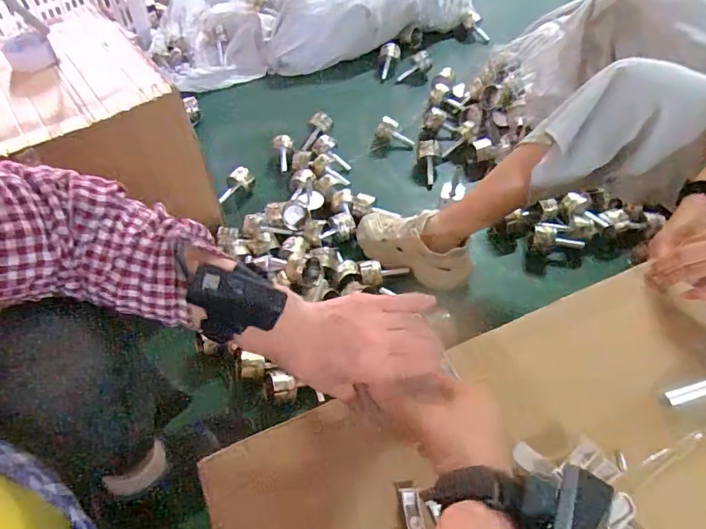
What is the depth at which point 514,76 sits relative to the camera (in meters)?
1.218

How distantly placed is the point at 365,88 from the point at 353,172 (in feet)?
1.392

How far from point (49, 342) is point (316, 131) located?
3.076ft

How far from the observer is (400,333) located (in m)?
0.390

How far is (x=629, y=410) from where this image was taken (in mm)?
470

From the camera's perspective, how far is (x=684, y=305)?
1.725 ft

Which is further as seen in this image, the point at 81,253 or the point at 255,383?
the point at 255,383

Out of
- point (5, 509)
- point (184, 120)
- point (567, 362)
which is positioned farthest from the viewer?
point (184, 120)

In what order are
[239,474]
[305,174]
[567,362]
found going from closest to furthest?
[239,474], [567,362], [305,174]

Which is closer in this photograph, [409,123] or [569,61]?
[569,61]

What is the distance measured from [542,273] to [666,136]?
35.7 cm

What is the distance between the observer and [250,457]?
0.428m

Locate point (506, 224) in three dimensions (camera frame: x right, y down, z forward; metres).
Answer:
(0.330, -0.084, 1.019)

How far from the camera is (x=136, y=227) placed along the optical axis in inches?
13.53

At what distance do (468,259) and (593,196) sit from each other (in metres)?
0.342

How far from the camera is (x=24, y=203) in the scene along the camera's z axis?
298mm

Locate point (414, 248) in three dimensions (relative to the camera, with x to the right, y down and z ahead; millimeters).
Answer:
(120, -29, 916)

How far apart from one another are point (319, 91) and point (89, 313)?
1181 millimetres

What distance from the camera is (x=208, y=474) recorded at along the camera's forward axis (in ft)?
1.357

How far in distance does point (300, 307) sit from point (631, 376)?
1.196 ft

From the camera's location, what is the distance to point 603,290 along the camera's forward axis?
549 mm

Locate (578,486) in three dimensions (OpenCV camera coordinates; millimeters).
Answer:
(141, 140, 288)

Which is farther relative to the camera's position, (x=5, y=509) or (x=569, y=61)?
(x=569, y=61)
